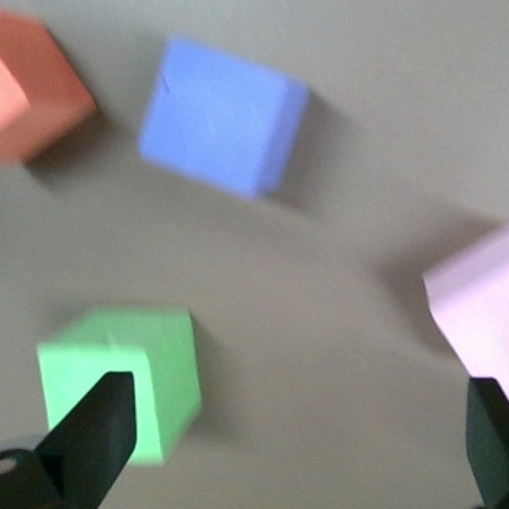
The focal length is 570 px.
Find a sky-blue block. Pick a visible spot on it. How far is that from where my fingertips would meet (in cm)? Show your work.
Where the fingertips would meet: at (302, 405), depth ~ 16.4 cm
Sky-blue block: at (224, 114), depth ~ 26.2 cm
Forward = object depth - fingertip depth = 26.2 - 16.4 = 9.8 cm
Right of the fingertips ~ -4.2 cm
Down from the fingertips ~ -9.9 cm
Distance = sqrt(forward**2 + right**2 + down**2) = sqrt(9.8**2 + (-4.2)**2 + (-9.9)**2) = 14.5 cm
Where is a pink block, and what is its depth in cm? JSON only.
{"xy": [505, 310], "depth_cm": 25.6}
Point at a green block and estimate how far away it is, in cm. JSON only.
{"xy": [144, 342], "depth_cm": 29.4}
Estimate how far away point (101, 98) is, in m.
0.329
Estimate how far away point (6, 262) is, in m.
0.348
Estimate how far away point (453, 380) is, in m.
0.327
